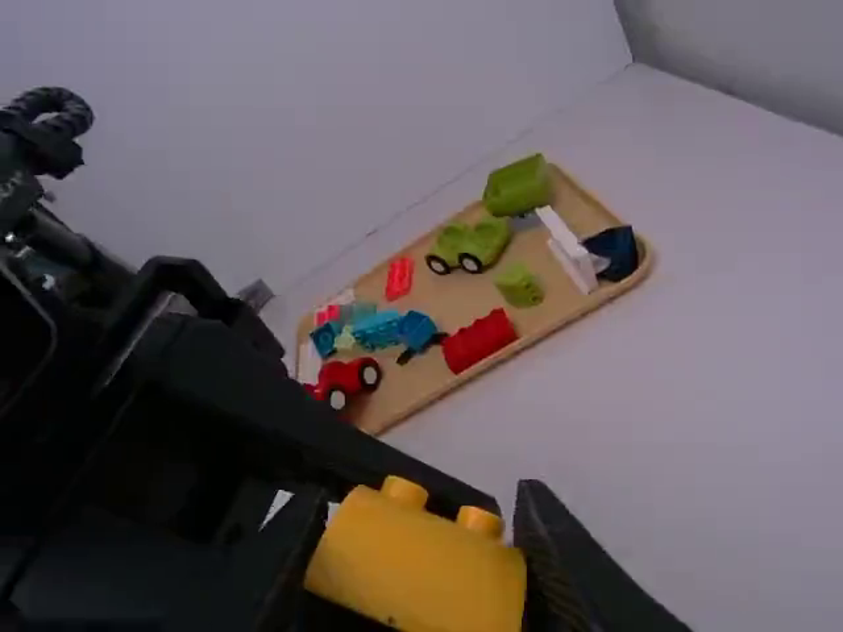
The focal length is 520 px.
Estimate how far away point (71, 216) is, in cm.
72.1
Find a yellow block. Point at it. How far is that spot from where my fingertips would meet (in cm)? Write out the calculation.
Where the fingertips would meet: pixel (427, 511), depth ≈ 9.5 cm
Yellow block: pixel (415, 568), depth ≈ 8.0 cm
Ahead = object depth − fingertip depth = 8.0 − 9.5 = -1.5 cm
Right of the fingertips ≈ -0.2 cm
Down from the fingertips ≈ 0.3 cm
Straight-line distance = √(ahead² + right² + down²) = √((-1.5)² + (-0.2)² + 0.3²) = 1.5 cm
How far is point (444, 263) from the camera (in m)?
0.568
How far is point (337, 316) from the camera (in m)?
0.614
